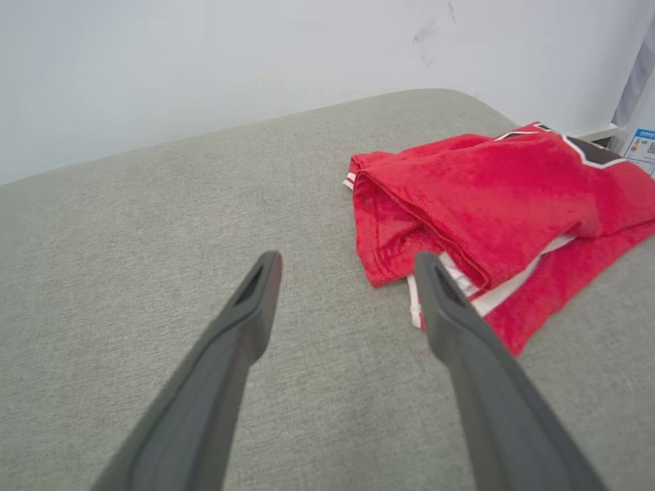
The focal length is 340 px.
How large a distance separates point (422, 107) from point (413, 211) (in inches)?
10.08

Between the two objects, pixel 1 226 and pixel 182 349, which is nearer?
pixel 182 349

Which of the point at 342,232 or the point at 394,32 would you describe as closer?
the point at 342,232

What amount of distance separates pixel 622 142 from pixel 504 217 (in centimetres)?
84.9

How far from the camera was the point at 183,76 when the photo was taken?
564mm

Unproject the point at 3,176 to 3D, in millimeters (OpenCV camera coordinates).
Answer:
(-594, -125, 614)

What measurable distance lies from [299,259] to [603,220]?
0.676 feet

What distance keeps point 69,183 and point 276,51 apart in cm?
37.5

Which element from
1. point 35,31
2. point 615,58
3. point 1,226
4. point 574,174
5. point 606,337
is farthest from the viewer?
point 615,58

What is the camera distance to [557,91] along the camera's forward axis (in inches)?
27.41

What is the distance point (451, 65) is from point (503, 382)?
708 millimetres

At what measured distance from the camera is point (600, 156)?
218 mm

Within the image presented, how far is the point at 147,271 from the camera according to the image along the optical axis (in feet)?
0.831

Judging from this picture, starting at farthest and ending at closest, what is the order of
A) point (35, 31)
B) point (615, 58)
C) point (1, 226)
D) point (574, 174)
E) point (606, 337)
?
point (615, 58), point (35, 31), point (1, 226), point (574, 174), point (606, 337)

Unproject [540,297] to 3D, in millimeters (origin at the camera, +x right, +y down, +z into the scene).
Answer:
(126, 31, 191)

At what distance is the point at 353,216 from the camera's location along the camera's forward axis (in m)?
0.266

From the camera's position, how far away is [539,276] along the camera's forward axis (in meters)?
0.198

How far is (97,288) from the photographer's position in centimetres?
25.0

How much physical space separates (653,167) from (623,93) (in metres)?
0.188

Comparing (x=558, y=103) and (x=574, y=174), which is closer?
(x=574, y=174)

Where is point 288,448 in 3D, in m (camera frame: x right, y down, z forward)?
(-0.019, 0.101, 0.167)

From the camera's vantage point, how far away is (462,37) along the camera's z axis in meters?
0.596

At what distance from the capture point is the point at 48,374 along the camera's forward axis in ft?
0.684
